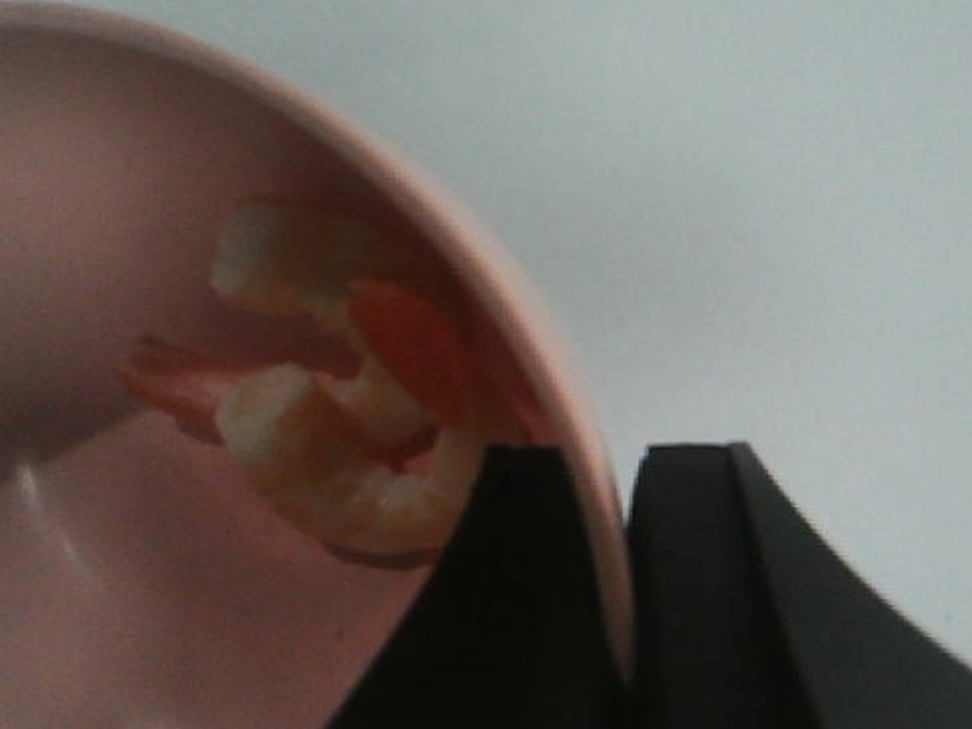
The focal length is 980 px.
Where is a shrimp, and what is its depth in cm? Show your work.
Pixel: (364, 458)
Edge pixels: (250, 485), (422, 277)
Span in pixels = √((422 - 250)² + (485 - 277)²) = 270 px
True span ≈ 4.7 cm
Depth = focal length · true span / span in pixels = 980 · 4.7 / 270 = 17.1 cm
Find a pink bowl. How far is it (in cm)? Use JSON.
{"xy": [152, 616], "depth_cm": 17.0}
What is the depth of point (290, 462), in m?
0.167
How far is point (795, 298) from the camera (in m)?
0.240
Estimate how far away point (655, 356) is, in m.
0.238
